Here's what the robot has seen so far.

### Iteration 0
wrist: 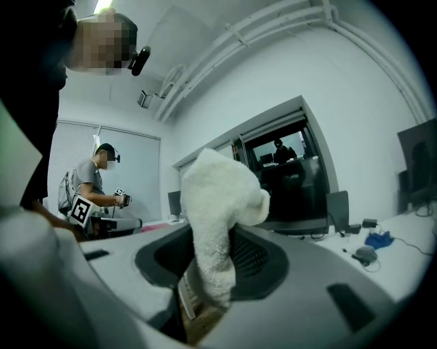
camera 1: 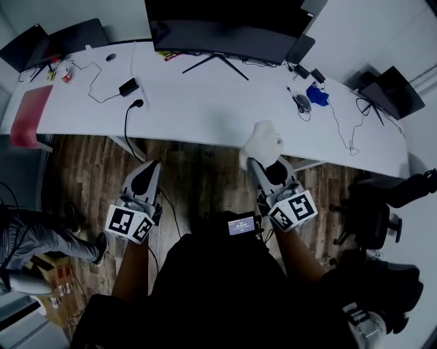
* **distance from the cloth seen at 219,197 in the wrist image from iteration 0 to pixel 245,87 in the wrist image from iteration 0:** 1.371m

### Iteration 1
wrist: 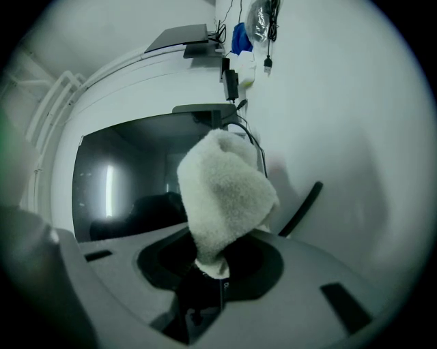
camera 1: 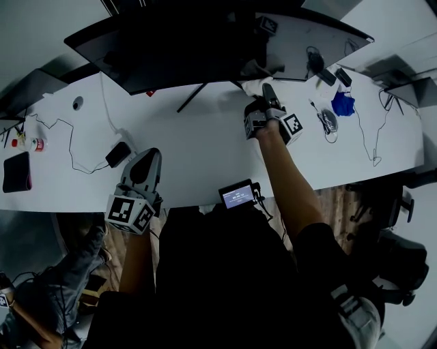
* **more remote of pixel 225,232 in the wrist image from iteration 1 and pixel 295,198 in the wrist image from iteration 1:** pixel 295,198 in the wrist image from iteration 1
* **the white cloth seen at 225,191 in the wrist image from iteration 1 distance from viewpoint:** 0.071m
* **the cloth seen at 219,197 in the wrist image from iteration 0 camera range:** 0.084m
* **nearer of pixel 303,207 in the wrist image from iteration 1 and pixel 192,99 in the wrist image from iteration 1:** pixel 303,207 in the wrist image from iteration 1
